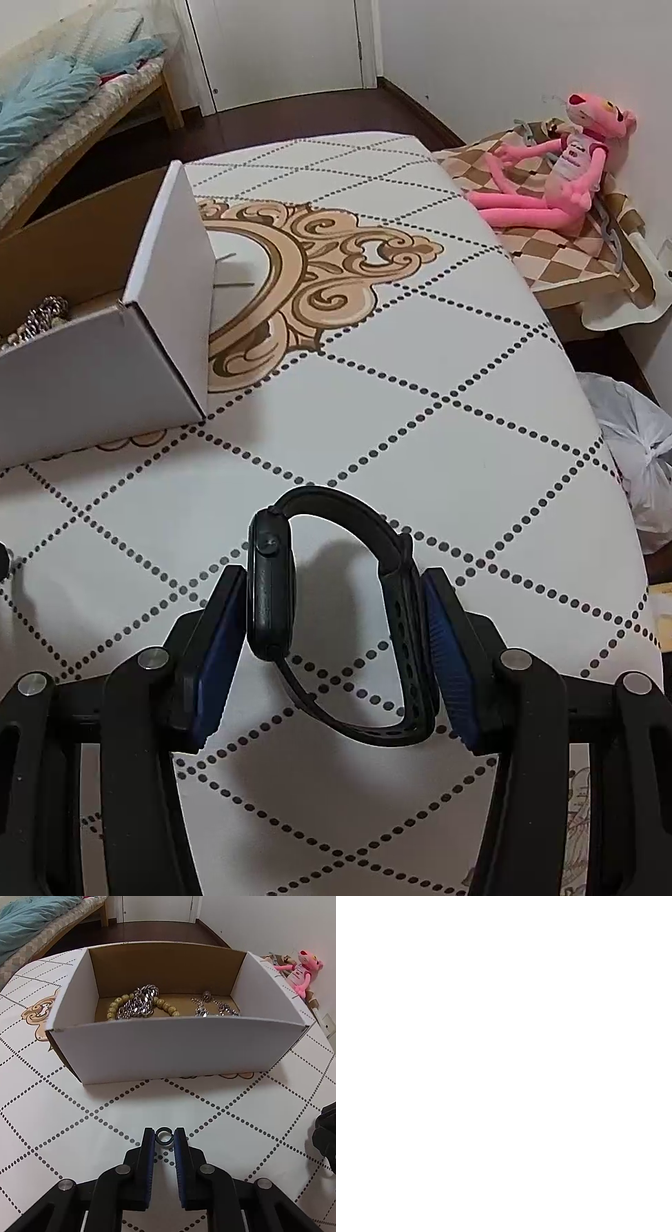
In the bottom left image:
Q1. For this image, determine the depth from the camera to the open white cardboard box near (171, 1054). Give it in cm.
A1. Roughly 12.9 cm

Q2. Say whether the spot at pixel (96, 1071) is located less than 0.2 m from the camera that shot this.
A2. Yes

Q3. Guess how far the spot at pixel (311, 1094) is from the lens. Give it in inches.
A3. Roughly 6.5 in

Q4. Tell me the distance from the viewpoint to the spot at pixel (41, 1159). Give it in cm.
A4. Roughly 11.1 cm

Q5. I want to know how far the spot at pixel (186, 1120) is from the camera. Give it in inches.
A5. Roughly 5.6 in

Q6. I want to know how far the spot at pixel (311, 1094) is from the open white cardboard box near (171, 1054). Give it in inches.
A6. Roughly 6.7 in

